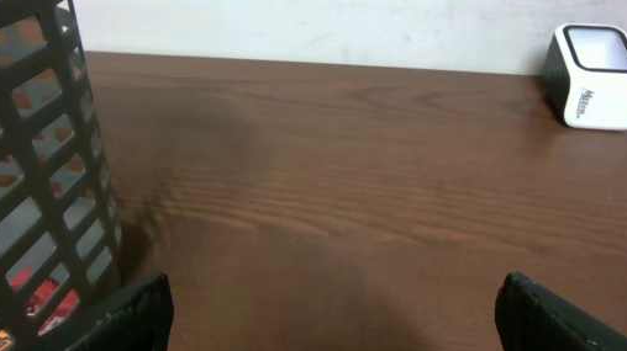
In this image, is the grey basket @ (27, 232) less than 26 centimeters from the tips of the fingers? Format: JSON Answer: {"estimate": true}
